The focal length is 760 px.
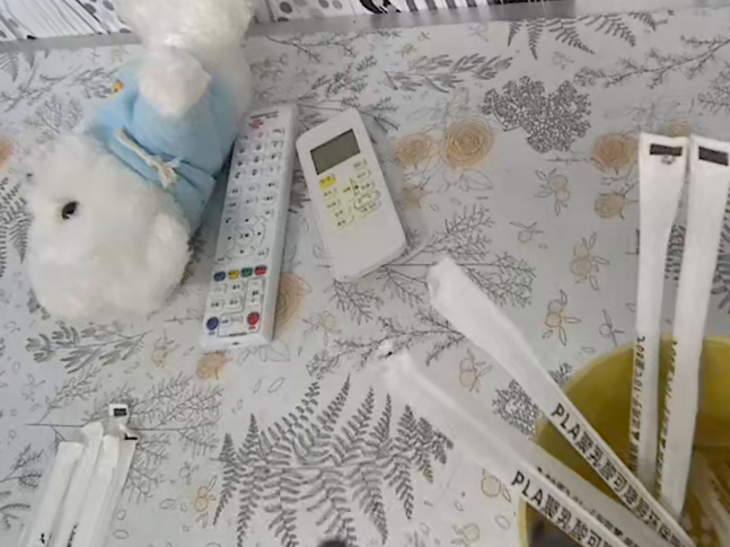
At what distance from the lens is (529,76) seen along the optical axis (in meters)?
0.54

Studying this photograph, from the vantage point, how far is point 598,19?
53.8 centimetres

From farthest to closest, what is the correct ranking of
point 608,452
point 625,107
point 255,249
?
1. point 255,249
2. point 625,107
3. point 608,452

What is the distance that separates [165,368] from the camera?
556 millimetres

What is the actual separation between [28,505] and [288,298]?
206 mm

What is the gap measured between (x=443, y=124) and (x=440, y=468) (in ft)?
0.75

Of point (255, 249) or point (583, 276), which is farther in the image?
point (255, 249)

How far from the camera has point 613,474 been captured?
10.66 inches

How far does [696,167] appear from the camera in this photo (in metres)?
0.23

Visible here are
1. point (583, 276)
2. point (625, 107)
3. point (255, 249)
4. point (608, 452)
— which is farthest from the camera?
point (255, 249)

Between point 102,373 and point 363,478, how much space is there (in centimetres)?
21.9

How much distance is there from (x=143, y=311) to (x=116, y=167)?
92mm

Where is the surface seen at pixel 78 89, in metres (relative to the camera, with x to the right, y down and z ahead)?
(-0.269, -0.167, 0.740)

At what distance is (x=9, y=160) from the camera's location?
0.73 metres

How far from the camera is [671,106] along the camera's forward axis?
48.4 centimetres

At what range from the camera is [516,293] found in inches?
18.64

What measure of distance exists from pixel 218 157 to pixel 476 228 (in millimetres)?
202

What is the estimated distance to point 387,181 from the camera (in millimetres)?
550

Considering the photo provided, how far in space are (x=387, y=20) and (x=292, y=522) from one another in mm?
381

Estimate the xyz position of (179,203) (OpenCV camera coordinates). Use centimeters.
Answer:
(-12.6, -4.9, 54.4)

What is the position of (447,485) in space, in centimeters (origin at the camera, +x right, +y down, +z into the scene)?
(4.9, 10.7, 44.4)

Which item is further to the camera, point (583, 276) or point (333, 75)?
point (333, 75)

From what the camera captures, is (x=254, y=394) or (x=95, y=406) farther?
(x=95, y=406)
